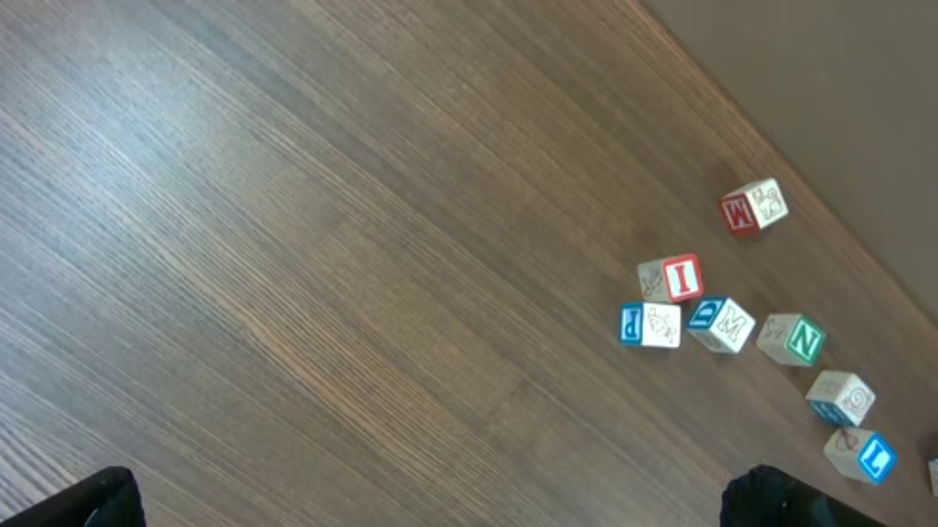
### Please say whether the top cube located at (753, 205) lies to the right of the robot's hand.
yes

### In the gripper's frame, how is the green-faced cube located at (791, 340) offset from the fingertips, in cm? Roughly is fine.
right: 26 cm / down: 17 cm / forward: 32 cm

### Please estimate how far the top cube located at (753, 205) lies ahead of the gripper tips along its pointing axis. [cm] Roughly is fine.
37 cm

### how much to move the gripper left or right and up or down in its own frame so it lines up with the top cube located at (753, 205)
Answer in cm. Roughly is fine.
right: 23 cm / down: 8 cm

